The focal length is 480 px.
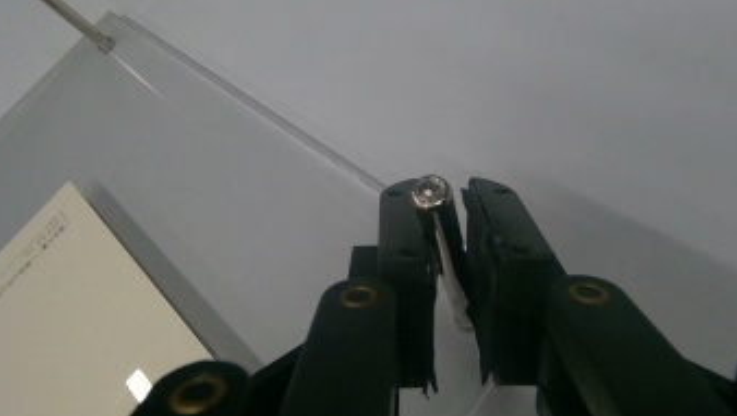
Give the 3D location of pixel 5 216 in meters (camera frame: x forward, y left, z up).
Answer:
(0.232, 0.168, -0.004)

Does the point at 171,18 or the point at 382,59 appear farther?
the point at 171,18

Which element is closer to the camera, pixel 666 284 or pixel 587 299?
pixel 587 299

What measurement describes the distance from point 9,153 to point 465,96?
231 mm

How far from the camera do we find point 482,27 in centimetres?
15.4

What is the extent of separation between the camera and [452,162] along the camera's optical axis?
145mm

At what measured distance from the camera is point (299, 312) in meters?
0.152

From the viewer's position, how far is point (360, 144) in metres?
0.161

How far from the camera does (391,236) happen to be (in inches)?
3.25

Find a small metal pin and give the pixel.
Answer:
[430,190]

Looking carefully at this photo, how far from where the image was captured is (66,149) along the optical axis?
0.750 feet

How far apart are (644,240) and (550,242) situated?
0.91 inches

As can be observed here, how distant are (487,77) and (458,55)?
14mm

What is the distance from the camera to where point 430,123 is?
0.152 m

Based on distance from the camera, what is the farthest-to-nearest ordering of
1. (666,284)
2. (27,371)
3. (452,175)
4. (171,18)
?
(171,18), (27,371), (452,175), (666,284)

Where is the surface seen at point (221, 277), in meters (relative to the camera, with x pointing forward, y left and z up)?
(0.170, 0.051, -0.024)

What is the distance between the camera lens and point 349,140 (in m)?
0.163

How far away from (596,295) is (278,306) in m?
0.110
